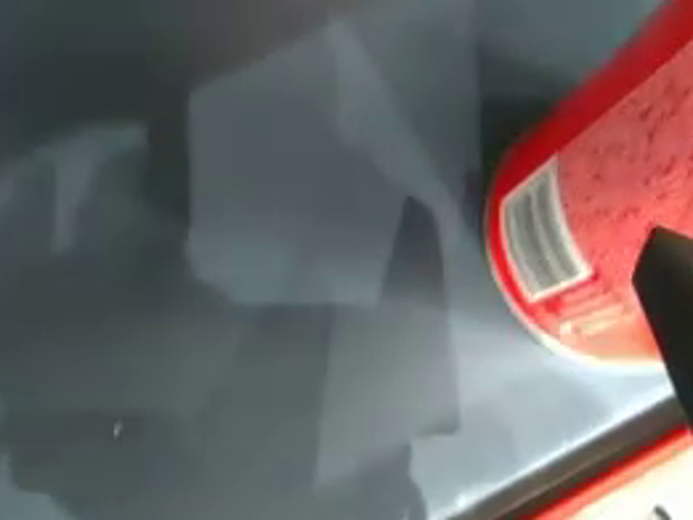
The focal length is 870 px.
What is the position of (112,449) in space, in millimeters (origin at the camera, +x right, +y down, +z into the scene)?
(-53, 43, 190)

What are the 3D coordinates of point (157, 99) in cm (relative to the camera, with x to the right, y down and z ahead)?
(-4.6, -3.9, 20.9)

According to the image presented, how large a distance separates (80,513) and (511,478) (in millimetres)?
98

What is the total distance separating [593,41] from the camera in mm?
229

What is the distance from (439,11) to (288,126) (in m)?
0.049

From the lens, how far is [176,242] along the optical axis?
20.2 centimetres

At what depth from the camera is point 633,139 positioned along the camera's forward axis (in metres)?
0.146

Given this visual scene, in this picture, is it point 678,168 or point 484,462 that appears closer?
point 678,168

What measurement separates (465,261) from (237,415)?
65 millimetres

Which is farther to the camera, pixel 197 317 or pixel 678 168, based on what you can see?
pixel 197 317

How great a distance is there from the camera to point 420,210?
0.699ft

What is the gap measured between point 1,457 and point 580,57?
170mm

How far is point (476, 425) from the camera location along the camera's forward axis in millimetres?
205

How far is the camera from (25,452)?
0.612 feet

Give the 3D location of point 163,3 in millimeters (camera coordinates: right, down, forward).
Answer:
(-46, -63, 214)

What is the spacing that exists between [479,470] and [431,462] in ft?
0.037

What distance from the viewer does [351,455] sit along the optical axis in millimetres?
198

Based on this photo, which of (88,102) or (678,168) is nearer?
(678,168)

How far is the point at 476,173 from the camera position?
0.218 metres

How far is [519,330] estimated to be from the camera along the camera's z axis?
0.694 ft

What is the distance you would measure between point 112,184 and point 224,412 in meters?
0.060
